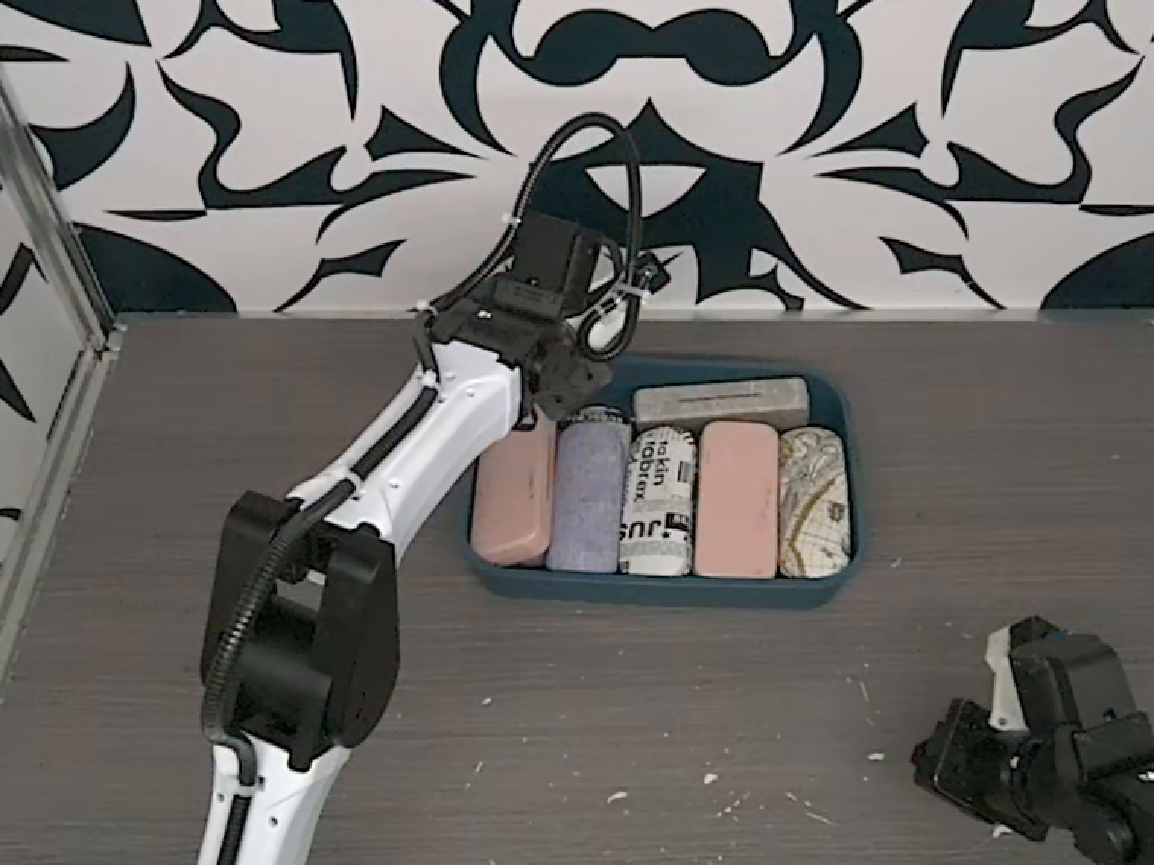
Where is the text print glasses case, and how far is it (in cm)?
(656, 519), 98.8 cm
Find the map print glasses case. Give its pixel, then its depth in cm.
(815, 516), 99.0 cm
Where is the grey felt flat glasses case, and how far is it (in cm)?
(785, 399), 105.2 cm
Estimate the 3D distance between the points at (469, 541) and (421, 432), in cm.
32.7
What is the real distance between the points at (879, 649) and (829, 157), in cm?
47.8
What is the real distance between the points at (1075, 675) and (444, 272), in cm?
77.7
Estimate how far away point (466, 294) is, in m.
0.81
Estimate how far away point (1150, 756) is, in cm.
69.2
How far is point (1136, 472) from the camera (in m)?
1.15
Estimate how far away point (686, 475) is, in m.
1.01
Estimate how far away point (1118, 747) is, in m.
0.69
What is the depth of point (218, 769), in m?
0.63
